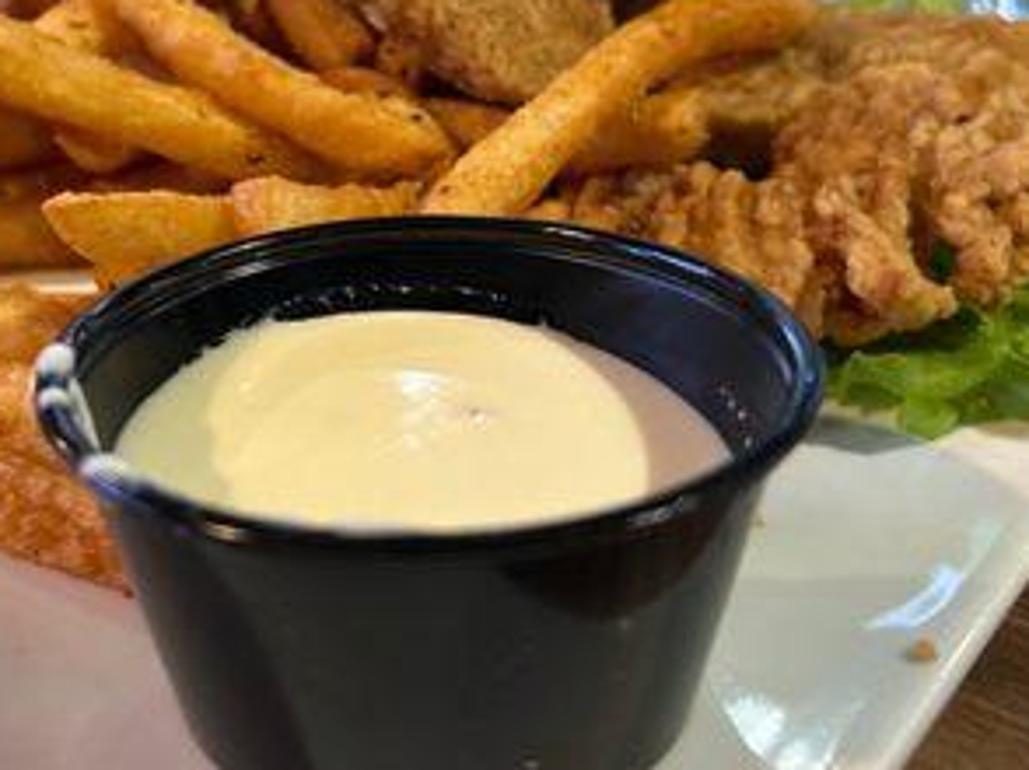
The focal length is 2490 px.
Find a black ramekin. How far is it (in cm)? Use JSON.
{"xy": [442, 610], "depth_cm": 20.5}
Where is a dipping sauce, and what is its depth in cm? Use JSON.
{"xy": [418, 425], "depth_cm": 22.4}
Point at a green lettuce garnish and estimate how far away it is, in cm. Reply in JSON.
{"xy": [999, 337], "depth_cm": 27.4}
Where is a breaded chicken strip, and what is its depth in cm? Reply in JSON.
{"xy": [936, 47], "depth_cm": 31.3}
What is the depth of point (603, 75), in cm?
29.1
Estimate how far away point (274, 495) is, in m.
0.216
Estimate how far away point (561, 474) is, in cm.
21.9
